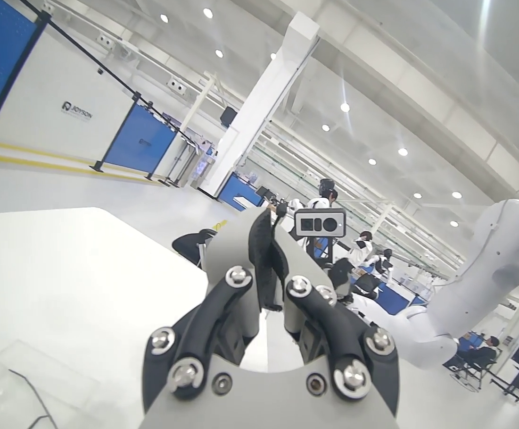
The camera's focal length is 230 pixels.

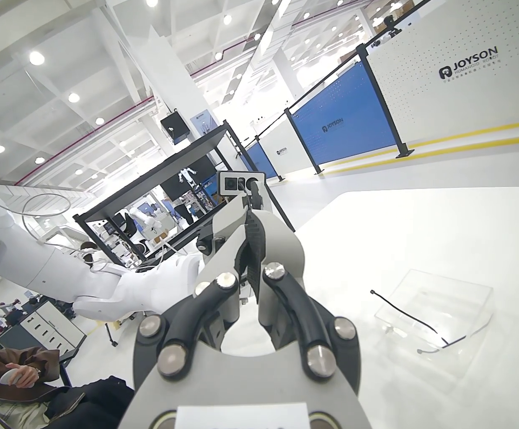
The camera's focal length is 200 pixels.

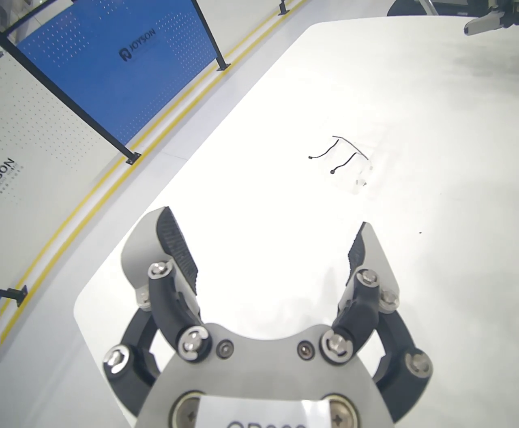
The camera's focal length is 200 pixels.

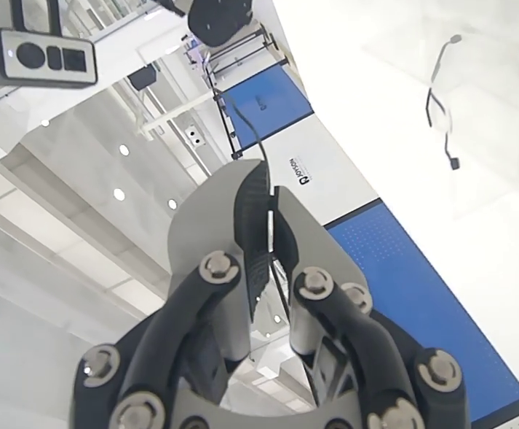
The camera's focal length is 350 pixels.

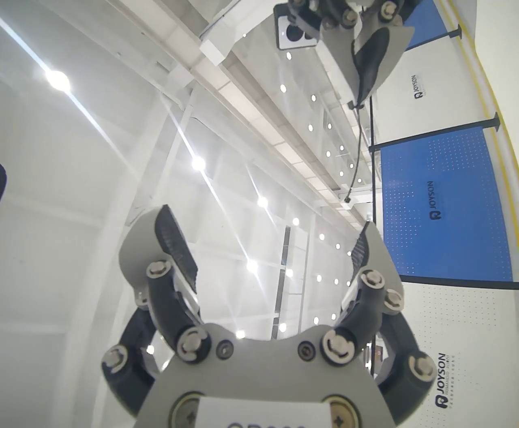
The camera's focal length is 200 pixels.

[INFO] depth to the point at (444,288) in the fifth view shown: 4.8 feet
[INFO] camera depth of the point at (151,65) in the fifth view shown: 12.1 feet
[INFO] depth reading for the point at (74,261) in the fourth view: 16.3 feet
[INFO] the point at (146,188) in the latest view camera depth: 12.6 feet
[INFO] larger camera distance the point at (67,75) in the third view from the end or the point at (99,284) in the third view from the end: the point at (67,75) in the third view from the end
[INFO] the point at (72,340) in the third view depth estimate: 3.5 feet
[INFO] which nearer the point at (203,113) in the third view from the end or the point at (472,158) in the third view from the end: the point at (472,158) in the third view from the end
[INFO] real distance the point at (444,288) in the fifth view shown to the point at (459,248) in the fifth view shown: 1.2 feet
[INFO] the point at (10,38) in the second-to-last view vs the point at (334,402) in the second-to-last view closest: the point at (334,402) in the second-to-last view
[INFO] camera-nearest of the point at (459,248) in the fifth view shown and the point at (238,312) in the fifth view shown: the point at (459,248) in the fifth view shown
